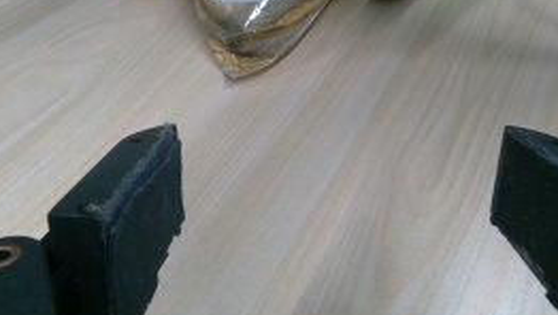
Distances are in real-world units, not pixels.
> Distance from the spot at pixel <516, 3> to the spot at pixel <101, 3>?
about 0.248 meters
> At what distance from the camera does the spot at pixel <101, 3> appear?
about 0.251 meters
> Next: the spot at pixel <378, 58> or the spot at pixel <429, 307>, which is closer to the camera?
the spot at pixel <429, 307>
